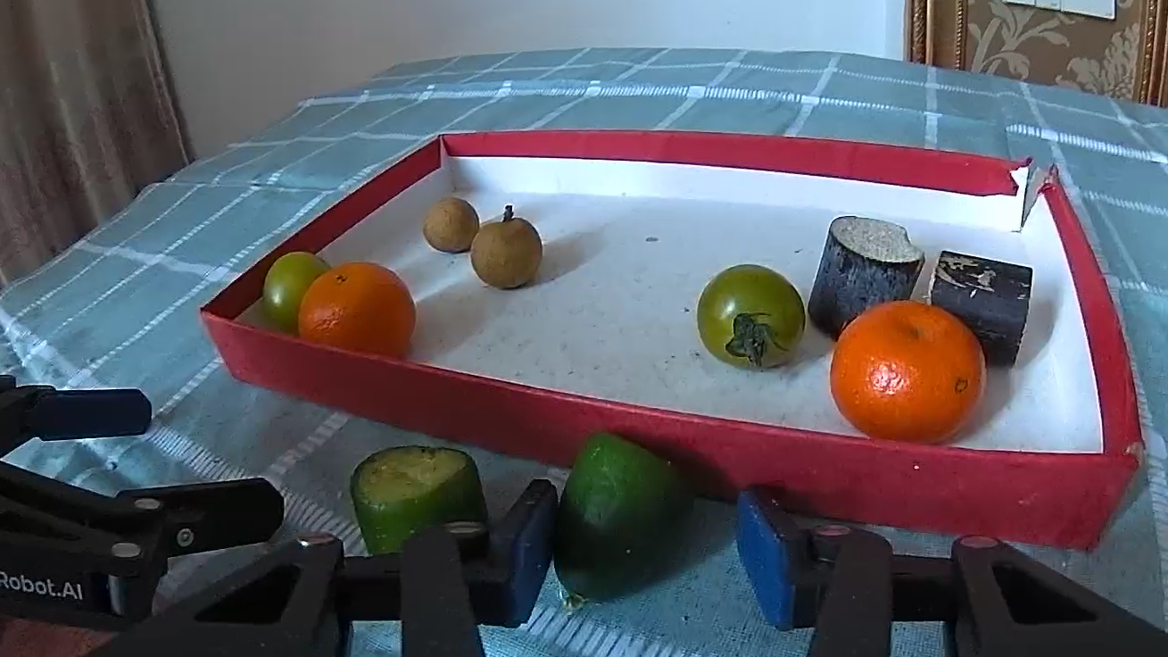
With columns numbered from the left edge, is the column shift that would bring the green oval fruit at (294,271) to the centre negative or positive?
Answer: positive
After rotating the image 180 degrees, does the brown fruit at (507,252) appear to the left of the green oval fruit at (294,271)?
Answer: yes
